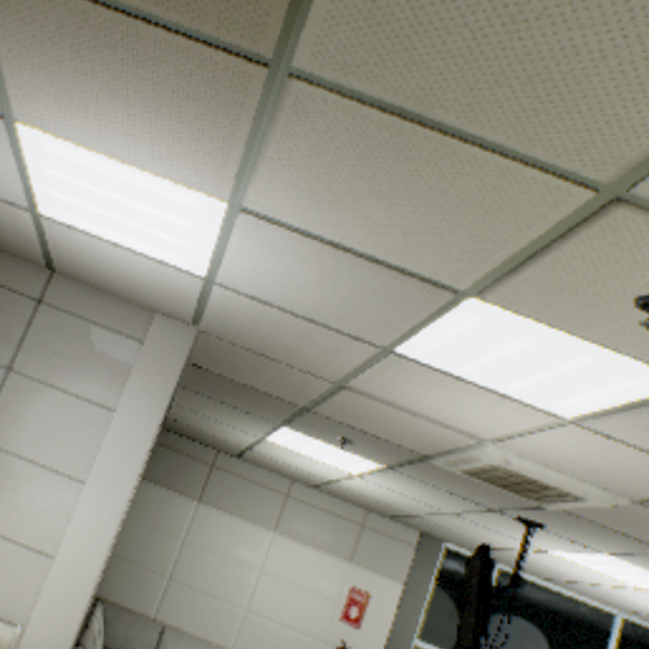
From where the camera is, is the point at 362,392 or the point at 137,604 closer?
the point at 362,392

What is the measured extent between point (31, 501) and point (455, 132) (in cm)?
348

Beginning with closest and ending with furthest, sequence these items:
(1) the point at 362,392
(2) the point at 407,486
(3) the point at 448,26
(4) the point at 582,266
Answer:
1. (3) the point at 448,26
2. (4) the point at 582,266
3. (1) the point at 362,392
4. (2) the point at 407,486

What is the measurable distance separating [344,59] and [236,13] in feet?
1.04

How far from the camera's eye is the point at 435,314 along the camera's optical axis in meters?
3.77

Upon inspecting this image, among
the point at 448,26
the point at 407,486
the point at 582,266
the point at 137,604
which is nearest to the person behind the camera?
the point at 448,26

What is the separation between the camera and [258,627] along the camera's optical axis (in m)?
9.59

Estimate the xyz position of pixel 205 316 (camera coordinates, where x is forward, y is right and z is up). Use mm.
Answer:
(4873, -756, 36)

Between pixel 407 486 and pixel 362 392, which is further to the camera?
pixel 407 486

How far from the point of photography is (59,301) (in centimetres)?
502

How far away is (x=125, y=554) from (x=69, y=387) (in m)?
5.18

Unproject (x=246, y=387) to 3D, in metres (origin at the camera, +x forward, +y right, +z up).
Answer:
(6.26, -0.66, -0.50)

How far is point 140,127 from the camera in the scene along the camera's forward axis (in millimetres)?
2935

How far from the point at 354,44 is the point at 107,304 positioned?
10.8 ft

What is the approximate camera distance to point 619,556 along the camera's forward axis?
24.6ft

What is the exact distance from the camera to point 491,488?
6.68 m

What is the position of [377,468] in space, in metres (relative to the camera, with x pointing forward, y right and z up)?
(7.58, 0.40, -1.34)

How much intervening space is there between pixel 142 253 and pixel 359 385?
5.51ft

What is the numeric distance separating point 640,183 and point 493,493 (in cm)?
474

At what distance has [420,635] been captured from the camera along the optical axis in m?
10.1

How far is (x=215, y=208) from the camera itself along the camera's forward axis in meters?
3.39

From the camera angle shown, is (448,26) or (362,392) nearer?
(448,26)

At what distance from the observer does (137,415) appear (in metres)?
4.93
